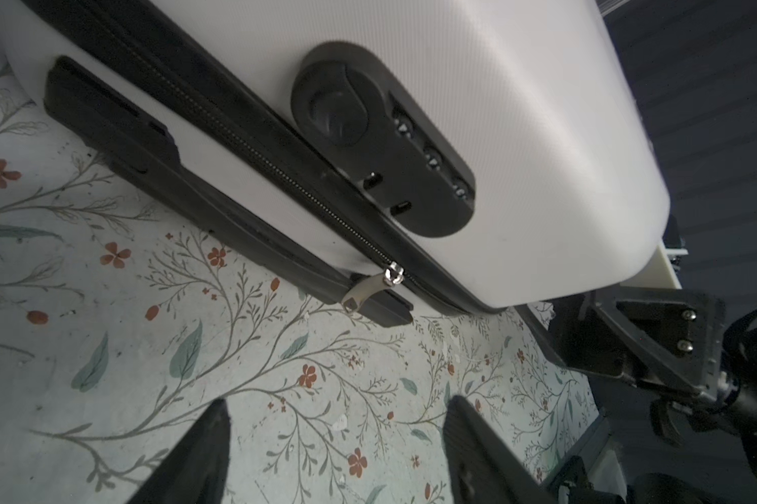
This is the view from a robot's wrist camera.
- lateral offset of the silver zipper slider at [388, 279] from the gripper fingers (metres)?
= 0.029 right
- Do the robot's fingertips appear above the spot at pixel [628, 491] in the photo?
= yes
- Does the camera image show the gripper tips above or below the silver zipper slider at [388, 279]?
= below
